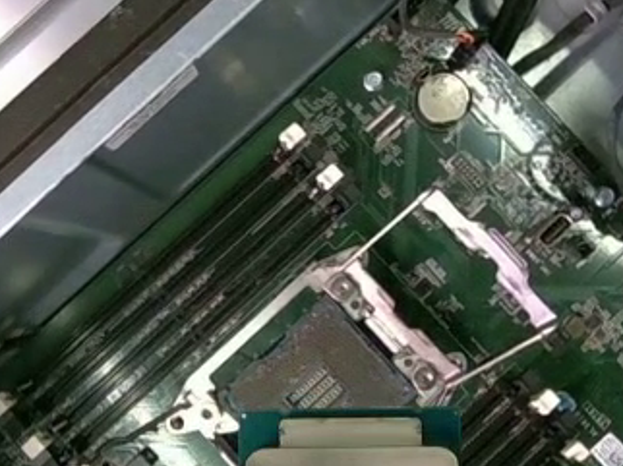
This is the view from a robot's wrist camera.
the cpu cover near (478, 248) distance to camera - 298 millimetres
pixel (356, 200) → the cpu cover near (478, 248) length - 51 millimetres
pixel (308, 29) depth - 237 millimetres
